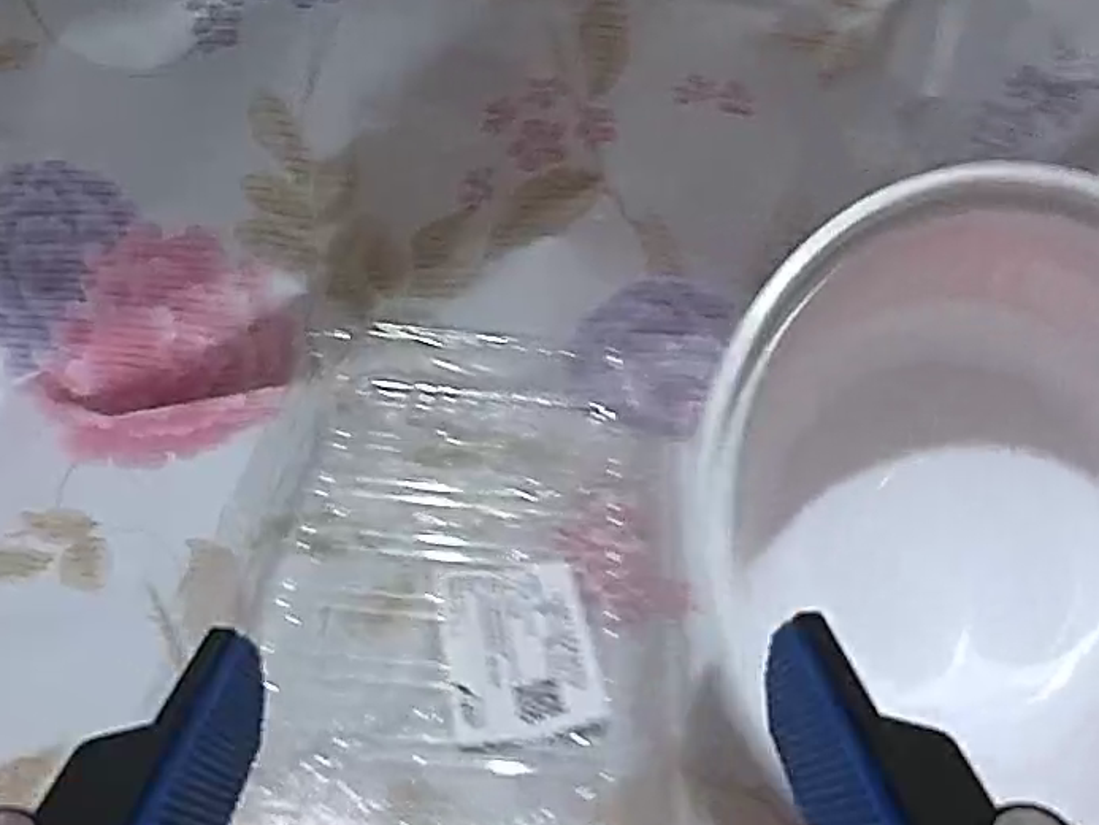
If the robot picked up the white label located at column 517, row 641, it would carry it to the white disposable bowl located at column 1003, row 427 by moving it to the right in the frame.
the on-screen vertical direction for getting the white disposable bowl located at column 1003, row 427 to the white label is down
